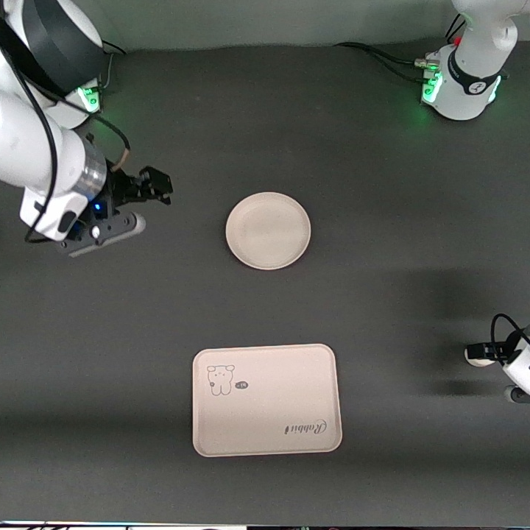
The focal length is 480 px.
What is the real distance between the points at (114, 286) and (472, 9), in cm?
94.6
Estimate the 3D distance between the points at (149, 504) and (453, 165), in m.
1.03
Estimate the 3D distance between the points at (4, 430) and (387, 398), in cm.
80.5
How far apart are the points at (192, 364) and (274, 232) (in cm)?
35.6
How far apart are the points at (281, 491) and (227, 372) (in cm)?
25.7
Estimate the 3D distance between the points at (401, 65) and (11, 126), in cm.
111.1
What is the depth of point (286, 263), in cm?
109.9
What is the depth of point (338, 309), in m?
1.07
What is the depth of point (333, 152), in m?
1.21
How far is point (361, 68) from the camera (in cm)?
129.4
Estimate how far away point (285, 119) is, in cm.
123.9
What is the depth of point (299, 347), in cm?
103.6
